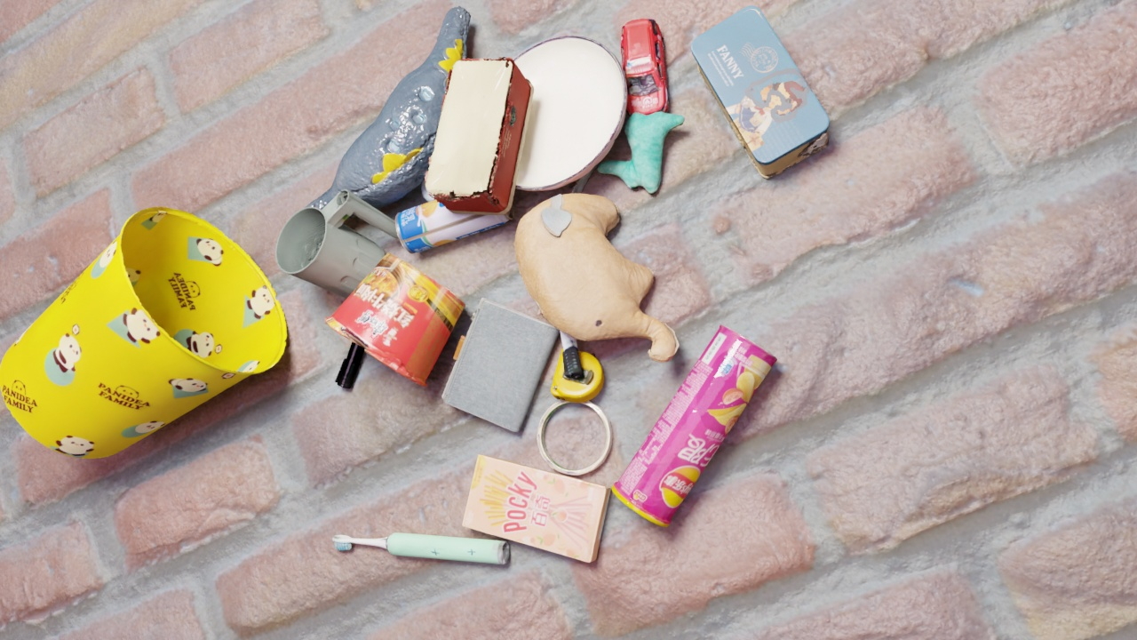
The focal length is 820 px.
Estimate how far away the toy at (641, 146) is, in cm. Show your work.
Endpoints: (659, 111), (632, 189)
True size ≈ 9.3 cm
Size in pixels = sqrt((659 - 632)^2 + (189 - 111)^2) = 83 px
Distance from the camera = focal length * true size / size in pixels = 820 * 9.3 / 83 = 91.9 cm
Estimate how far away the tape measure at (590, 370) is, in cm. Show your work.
Endpoints: (552, 379), (604, 379)
True size ≈ 5.8 cm
Size in pixels = 604 - 552 = 52 px
Distance from the camera = focal length * true size / size in pixels = 820 * 5.8 / 52 = 91.5 cm
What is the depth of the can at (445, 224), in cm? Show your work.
Endpoints: (404, 248), (508, 214)
True size ≈ 13.0 cm
Size in pixels = sqrt((508 - 404)^2 + (248 - 214)^2) = 109 px
Distance from the camera = focal length * true size / size in pixels = 820 * 13.0 / 109 = 97.8 cm
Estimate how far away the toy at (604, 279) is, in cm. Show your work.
Endpoints: (565, 193), (658, 361)
True size ≈ 21.0 cm
Size in pixels = sqrt((658 - 565)^2 + (361 - 193)^2) = 192 px
Distance from the camera = focal length * true size / size in pixels = 820 * 21.0 / 192 = 89.7 cm
